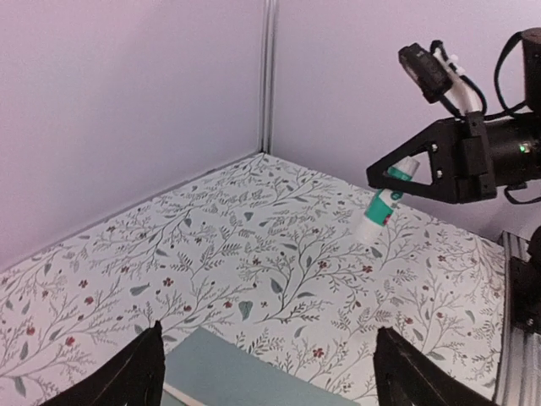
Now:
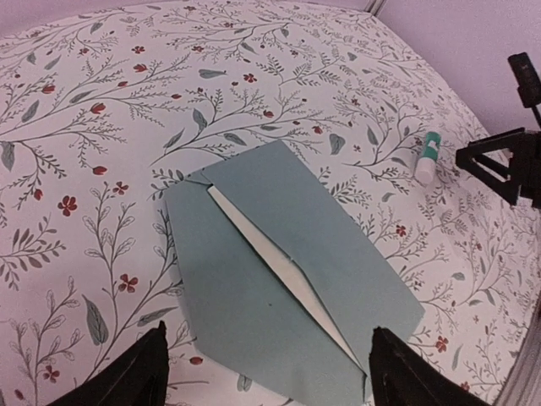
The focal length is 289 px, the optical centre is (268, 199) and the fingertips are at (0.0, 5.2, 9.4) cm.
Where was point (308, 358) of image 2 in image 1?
out of view
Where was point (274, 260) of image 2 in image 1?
out of view
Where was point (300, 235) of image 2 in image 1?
[227, 393]
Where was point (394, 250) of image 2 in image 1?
[315, 371]
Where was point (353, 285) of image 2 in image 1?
out of view
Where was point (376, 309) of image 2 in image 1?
out of view
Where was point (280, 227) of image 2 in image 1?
[212, 393]
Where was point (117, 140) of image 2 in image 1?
[90, 363]
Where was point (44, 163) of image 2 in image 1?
[47, 389]
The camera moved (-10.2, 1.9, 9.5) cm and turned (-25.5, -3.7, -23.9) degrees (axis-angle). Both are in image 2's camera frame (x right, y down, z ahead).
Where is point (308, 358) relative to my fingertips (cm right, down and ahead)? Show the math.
Same point in image 1: out of view, so can't triangulate
Estimated depth ≈ 18.5 cm
Right of the camera ≈ 2.9 cm
Down from the camera ≈ 11.4 cm
Offset = (right, down, depth) − fingertips = (2.9, 11.4, 18.5) − (0.0, 5.2, 9.4) = (2.9, 6.2, 9.1) cm
Between the fingers? no
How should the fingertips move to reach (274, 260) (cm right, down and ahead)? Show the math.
Same point in image 1: out of view, so can't triangulate
Estimated depth ≈ 20.6 cm
Right of the camera ≈ 0.4 cm
Down from the camera ≈ 4.5 cm
Offset = (right, down, depth) − fingertips = (0.4, 4.5, 20.6) − (0.0, 5.2, 9.4) = (0.4, -0.7, 11.2) cm
Between the fingers? no
